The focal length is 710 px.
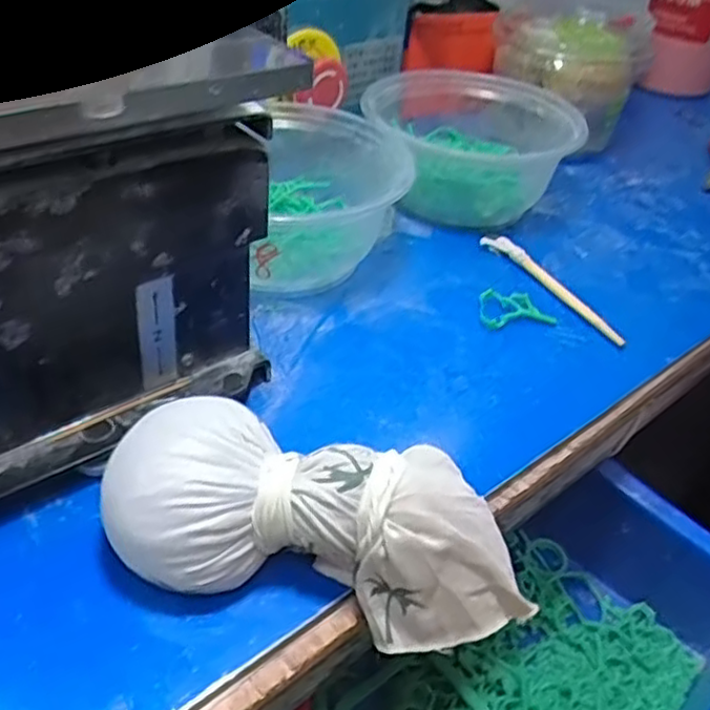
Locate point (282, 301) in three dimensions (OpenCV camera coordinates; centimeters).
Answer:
(-3.8, -2.8, 37.1)

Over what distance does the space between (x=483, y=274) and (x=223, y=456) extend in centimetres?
22.2

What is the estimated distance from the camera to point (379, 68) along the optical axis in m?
0.483

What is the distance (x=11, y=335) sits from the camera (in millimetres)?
235

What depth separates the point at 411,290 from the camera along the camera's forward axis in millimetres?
383

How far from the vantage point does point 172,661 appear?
22.3cm

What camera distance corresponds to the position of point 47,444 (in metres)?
0.264

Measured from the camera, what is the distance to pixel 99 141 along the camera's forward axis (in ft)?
0.704

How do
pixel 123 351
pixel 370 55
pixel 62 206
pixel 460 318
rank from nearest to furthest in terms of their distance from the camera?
1. pixel 62 206
2. pixel 123 351
3. pixel 460 318
4. pixel 370 55

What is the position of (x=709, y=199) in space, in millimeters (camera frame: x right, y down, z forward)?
(248, -109, 500)

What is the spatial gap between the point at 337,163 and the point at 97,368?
213 millimetres

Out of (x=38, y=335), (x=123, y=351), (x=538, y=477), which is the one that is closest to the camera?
(x=38, y=335)

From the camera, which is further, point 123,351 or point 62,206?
point 123,351

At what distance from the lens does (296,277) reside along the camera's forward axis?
0.374 m

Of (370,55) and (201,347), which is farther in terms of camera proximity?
(370,55)

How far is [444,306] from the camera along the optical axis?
375 mm

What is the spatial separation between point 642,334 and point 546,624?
0.165 m

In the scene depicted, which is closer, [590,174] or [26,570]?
[26,570]

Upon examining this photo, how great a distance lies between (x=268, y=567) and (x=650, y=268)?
0.299 metres

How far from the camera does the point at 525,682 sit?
14.40 inches

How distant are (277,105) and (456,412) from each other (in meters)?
0.232

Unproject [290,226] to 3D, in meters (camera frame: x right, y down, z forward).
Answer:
(-0.033, -0.067, 0.369)

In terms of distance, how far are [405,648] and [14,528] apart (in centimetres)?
14.3
